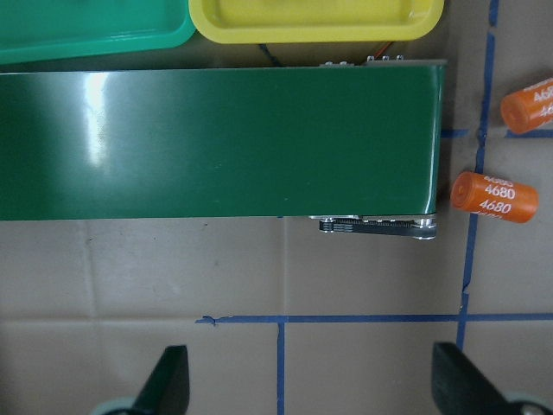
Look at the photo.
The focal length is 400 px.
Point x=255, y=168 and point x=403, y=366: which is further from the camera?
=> Point x=403, y=366 is the more distant one.
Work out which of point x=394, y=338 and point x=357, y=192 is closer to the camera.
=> It looks like point x=357, y=192 is nearer.
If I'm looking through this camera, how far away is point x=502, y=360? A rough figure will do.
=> I'd estimate 546 millimetres.
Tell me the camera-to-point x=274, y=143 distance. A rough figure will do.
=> It's roughly 404 millimetres from the lens.
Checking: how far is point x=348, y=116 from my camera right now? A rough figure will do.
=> It's 399 millimetres away.
